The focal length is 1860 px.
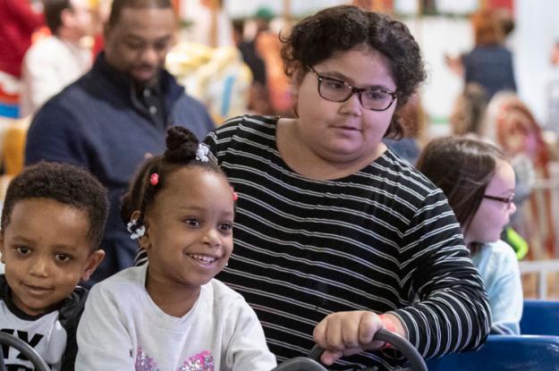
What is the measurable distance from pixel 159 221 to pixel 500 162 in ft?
5.51

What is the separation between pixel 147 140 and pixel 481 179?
5.36 ft

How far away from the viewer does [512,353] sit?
13.1 feet

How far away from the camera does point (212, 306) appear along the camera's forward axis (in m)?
3.42

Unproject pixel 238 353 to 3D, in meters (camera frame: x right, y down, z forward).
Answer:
(-0.07, 0.30, 3.33)

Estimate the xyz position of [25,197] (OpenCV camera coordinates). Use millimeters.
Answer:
(-517, 24, 3783)

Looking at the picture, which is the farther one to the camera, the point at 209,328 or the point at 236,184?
the point at 236,184

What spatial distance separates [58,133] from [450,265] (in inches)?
94.8

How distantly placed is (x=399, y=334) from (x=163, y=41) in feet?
9.96

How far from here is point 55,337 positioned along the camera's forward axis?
3630 millimetres

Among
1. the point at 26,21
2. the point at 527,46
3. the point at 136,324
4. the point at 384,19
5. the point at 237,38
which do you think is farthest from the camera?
the point at 527,46

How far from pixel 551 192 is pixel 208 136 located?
7.00 metres

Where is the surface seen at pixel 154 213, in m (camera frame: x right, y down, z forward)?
(-0.23, 0.05, 3.38)

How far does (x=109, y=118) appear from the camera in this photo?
6.01 m

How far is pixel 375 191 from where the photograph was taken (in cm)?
384

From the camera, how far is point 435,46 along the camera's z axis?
1746 centimetres

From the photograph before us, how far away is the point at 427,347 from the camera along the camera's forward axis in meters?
3.43

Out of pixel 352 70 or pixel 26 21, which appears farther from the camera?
pixel 26 21

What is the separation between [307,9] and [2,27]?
215 inches

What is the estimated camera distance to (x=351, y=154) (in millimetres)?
3861

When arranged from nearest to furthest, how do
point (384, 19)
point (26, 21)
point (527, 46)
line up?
point (384, 19)
point (26, 21)
point (527, 46)

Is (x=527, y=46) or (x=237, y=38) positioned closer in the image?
(x=237, y=38)

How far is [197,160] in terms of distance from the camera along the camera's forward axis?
135 inches
